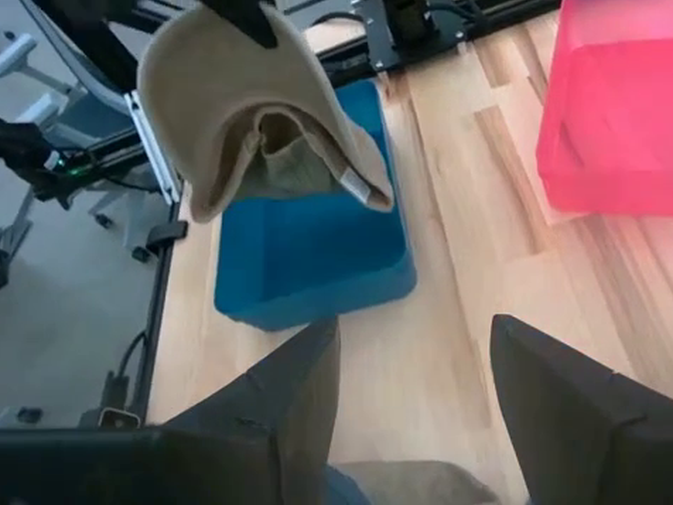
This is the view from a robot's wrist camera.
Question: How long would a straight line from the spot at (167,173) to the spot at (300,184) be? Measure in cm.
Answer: 30.1cm

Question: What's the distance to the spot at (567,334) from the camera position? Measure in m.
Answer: 0.354m

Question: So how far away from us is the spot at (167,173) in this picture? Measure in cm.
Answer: 65.6cm

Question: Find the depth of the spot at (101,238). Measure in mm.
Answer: 2145mm

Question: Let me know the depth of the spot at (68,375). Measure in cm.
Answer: 177.3cm

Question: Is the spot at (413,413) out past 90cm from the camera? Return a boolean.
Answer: false

